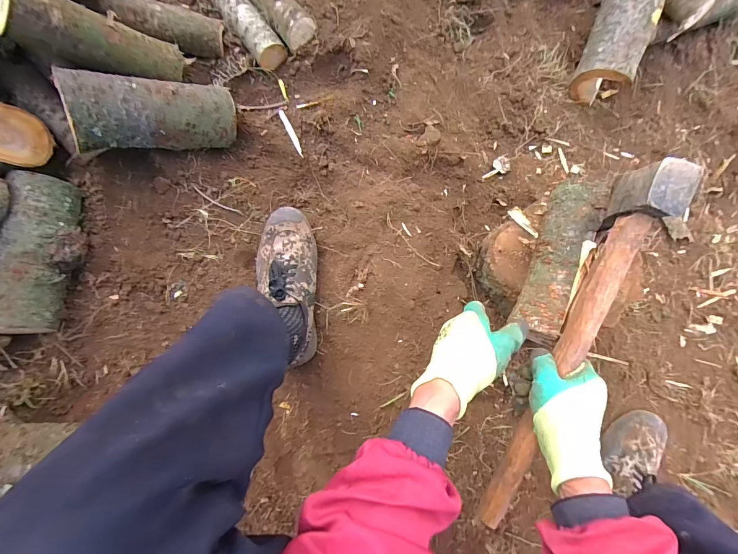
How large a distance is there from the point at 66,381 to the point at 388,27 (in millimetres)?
881

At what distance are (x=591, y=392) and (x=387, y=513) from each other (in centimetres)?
26.9

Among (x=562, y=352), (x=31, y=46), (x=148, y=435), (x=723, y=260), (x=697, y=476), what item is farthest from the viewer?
(x=723, y=260)

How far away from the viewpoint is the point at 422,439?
319mm

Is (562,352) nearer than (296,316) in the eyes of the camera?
Yes

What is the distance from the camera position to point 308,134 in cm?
67.4

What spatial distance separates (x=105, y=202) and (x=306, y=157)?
1.239 ft

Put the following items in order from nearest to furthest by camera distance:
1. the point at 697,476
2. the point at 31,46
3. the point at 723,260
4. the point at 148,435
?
the point at 148,435 → the point at 31,46 → the point at 697,476 → the point at 723,260

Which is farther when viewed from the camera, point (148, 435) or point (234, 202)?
point (234, 202)

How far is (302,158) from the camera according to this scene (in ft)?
2.226

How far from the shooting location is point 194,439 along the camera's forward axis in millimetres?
256

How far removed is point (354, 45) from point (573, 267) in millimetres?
551

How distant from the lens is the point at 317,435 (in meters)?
0.633

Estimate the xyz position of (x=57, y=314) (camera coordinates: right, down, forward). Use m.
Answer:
(-0.517, 0.062, 0.580)

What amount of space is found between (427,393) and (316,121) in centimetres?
51.9

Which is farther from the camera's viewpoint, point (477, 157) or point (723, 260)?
point (723, 260)

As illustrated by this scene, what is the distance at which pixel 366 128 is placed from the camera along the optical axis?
66.0cm

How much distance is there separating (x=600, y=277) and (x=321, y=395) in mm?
477

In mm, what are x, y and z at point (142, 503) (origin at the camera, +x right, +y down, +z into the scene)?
(-120, 120, 185)

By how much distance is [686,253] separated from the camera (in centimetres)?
77.0

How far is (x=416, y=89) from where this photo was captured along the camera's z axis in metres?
0.682

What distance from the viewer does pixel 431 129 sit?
0.659 m

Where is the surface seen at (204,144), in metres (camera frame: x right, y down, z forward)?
(-0.311, -0.250, 0.657)
